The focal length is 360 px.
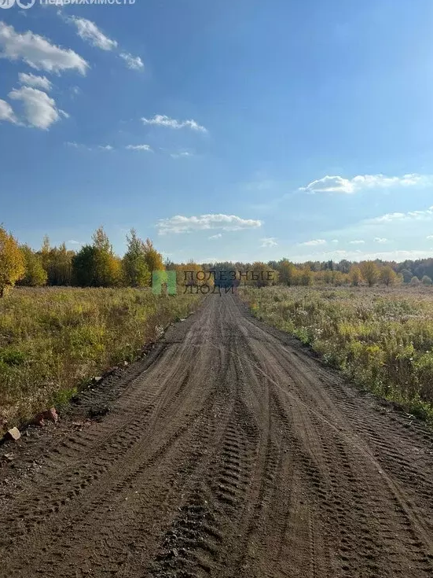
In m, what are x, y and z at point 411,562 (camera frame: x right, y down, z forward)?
(1.65, 2.32, 3.11)

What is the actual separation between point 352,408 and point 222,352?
5.55m

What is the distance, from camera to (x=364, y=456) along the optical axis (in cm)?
500

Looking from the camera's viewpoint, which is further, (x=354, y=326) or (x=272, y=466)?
(x=354, y=326)

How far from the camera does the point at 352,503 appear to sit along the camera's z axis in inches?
154

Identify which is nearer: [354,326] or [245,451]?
[245,451]

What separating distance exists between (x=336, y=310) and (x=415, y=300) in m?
16.1

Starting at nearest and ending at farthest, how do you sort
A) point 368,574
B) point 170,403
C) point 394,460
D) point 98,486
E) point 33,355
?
point 368,574 < point 98,486 < point 394,460 < point 170,403 < point 33,355

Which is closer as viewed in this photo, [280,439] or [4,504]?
[4,504]

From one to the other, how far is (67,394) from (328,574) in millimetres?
5828

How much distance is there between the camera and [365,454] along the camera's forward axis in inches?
199

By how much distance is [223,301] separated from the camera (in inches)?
1472

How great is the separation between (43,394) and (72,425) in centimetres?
163

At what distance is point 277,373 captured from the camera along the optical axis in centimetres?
944

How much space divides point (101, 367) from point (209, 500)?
650 centimetres

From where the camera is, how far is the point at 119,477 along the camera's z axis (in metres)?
4.38

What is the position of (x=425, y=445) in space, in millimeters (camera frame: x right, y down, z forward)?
(3101, 2323, 5427)

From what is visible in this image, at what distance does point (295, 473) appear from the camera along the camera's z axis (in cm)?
452

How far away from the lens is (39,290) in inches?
1344

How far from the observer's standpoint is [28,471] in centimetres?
453

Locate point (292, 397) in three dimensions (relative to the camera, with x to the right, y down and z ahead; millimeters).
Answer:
(1581, 2256, 7581)

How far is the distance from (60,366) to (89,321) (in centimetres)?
613

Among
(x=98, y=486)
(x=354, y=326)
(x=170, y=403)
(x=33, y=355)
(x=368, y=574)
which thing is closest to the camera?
(x=368, y=574)
